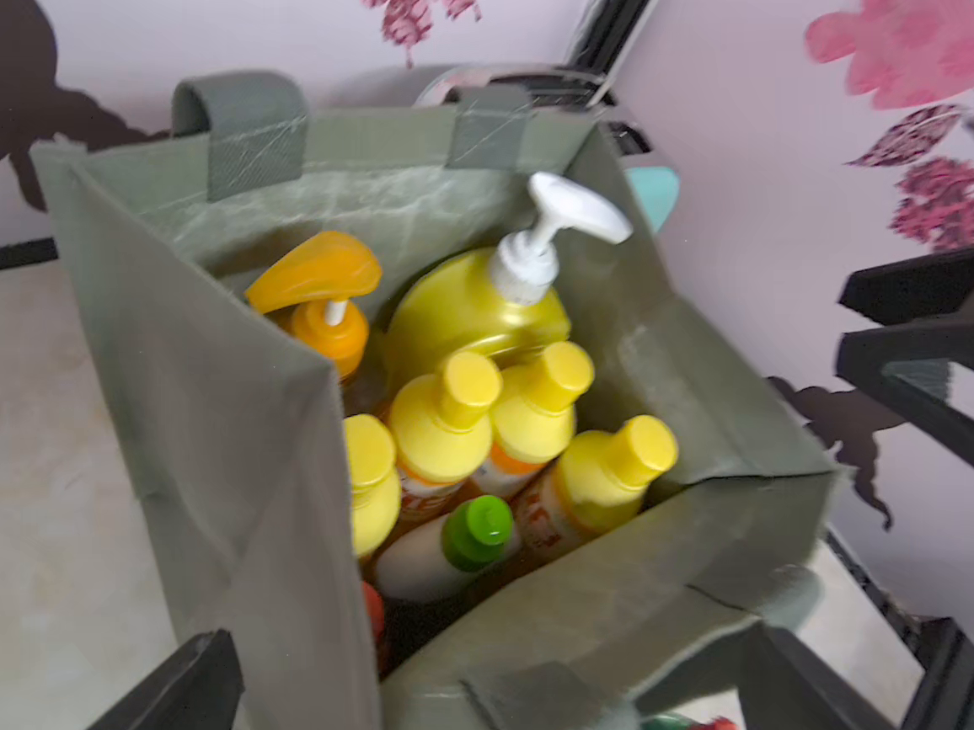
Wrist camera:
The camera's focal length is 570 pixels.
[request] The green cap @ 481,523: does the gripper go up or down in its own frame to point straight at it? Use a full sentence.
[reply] For pointing at the green cap @ 481,523, the required vertical shift in gripper coordinates is down.
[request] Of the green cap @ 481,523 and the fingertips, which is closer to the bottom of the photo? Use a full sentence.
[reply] The fingertips are closer to the bottom edge than the green cap @ 481,523.
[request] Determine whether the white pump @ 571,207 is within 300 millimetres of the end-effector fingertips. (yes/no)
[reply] Yes.
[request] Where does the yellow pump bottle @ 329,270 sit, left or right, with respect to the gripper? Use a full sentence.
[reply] The lateral correction needed for the yellow pump bottle @ 329,270 is to the left.
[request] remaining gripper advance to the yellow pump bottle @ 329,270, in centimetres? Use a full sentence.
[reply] In the gripper's forward direction, the gap from the tips to the yellow pump bottle @ 329,270 measures 15.9 centimetres.
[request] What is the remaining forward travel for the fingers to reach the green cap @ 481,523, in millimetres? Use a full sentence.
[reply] To be level with the green cap @ 481,523, the gripper must still advance 146 millimetres.
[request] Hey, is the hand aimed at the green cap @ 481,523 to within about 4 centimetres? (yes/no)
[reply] No.
